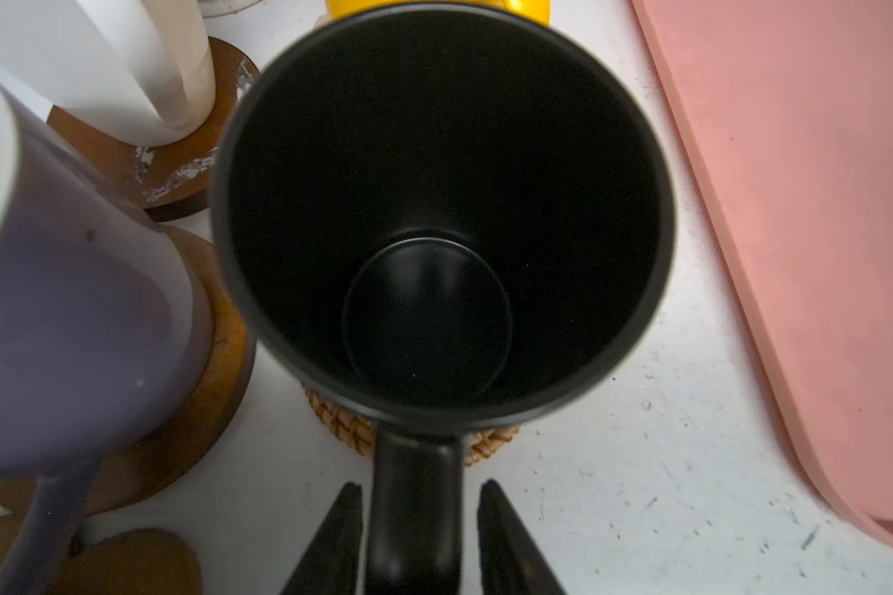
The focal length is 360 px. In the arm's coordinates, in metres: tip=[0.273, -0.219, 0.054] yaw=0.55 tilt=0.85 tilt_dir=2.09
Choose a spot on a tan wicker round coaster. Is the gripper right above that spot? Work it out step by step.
Tan wicker round coaster: at (346, 431)
Going straight down, the gripper lands at: (414, 499)
Error right in the image ≈ -0.024 m
Error up in the image ≈ 0.017 m
Image right, in the arm's axes = (cos(yaw), sin(yaw)) = (cos(0.55), sin(0.55)) = (0.853, 0.523)
Image up, in the arm's axes = (-sin(yaw), cos(yaw)) = (-0.523, 0.853)
Move = error right * image right + error up * image up = -0.024 * (0.853, 0.523) + 0.017 * (-0.523, 0.853) = (-0.029, 0.002) m
Target = tip + move = (0.273, -0.219) + (-0.029, 0.002) = (0.244, -0.217) m
Length of the move = sqrt((-0.029)^2 + 0.002^2) = 0.029 m
Lined up (within 0.02 m)? 0.029 >= 0.02, so no
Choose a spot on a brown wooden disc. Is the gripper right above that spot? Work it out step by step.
Brown wooden disc: at (159, 178)
Going straight down, the gripper lands at: (414, 499)
Error right in the image ≈ -0.118 m
Error up in the image ≈ 0.122 m
Image right, in the arm's axes = (cos(yaw), sin(yaw)) = (cos(0.55), sin(0.55)) = (0.853, 0.523)
Image up, in the arm's axes = (-sin(yaw), cos(yaw)) = (-0.523, 0.853)
Move = error right * image right + error up * image up = -0.118 * (0.853, 0.523) + 0.122 * (-0.523, 0.853) = (-0.164, 0.042) m
Target = tip + move = (0.273, -0.219) + (-0.164, 0.042) = (0.109, -0.177) m
Length of the move = sqrt((-0.164)^2 + 0.042^2) = 0.169 m
Lined up (within 0.02 m)? 0.169 >= 0.02, so no
